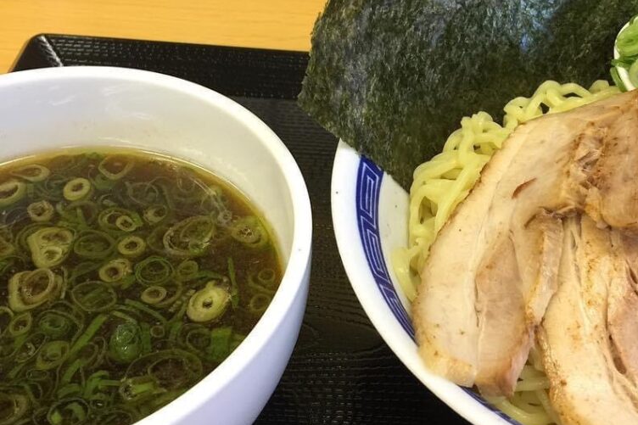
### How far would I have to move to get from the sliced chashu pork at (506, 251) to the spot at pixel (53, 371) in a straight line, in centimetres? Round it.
Measured in 3D, the distance from the sliced chashu pork at (506, 251) to the spot at pixel (53, 371) is 15 centimetres.

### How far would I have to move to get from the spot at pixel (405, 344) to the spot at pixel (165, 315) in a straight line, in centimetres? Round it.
Measured in 3D, the distance from the spot at pixel (405, 344) to the spot at pixel (165, 315) is 8 centimetres.

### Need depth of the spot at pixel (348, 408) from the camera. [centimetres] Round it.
The distance from the camera to the spot at pixel (348, 408) is 44 centimetres.

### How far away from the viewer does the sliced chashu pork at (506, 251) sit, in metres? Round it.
Along the camera's viewing axis, the sliced chashu pork at (506, 251) is 0.44 metres out.

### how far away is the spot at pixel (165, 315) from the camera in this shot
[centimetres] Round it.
The distance between the lens and the spot at pixel (165, 315) is 42 centimetres.

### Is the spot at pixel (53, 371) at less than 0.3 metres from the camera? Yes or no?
No.

